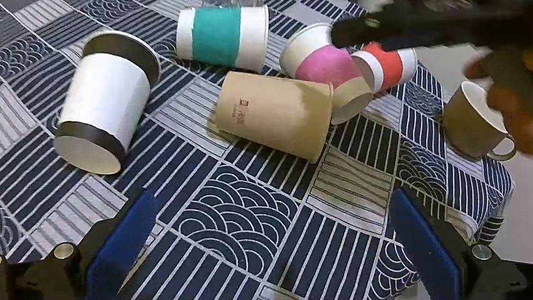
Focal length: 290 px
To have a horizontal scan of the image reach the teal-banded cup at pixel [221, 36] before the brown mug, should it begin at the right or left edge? left
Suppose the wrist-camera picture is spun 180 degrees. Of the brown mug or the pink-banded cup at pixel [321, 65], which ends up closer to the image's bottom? the pink-banded cup
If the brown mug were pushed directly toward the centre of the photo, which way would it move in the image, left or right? left
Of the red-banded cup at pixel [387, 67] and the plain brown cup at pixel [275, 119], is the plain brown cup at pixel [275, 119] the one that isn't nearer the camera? no
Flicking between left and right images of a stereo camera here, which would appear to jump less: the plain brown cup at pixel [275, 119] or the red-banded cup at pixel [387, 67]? the red-banded cup
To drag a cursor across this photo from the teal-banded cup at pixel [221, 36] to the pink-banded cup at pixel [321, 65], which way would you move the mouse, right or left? right
